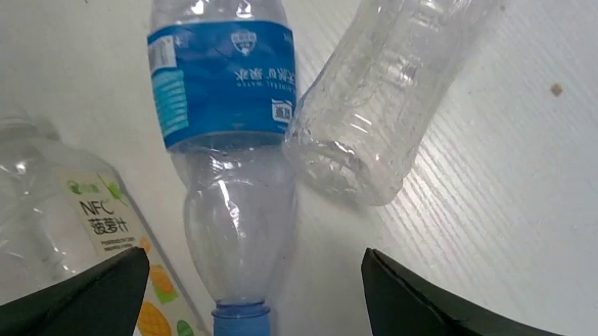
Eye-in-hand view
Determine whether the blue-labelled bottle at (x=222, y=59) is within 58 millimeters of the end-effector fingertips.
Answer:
No.
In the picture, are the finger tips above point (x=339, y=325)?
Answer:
Yes.
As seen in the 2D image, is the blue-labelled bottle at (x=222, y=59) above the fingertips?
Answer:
Yes.
